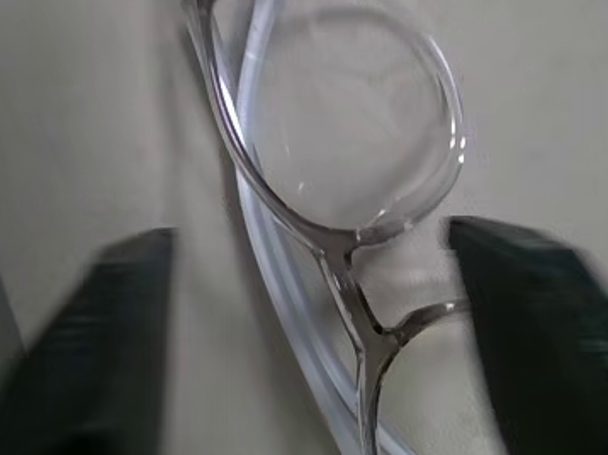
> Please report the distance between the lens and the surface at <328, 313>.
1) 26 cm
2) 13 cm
2) 13 cm
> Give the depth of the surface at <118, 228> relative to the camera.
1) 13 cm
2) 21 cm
1) 13 cm
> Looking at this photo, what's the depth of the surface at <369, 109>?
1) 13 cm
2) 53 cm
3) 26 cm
1) 13 cm
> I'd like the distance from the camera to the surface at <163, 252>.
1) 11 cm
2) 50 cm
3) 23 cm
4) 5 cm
1) 11 cm
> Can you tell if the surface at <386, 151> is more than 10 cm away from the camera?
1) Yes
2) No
1) Yes
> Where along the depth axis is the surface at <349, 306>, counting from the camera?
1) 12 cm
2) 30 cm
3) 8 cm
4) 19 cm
1) 12 cm
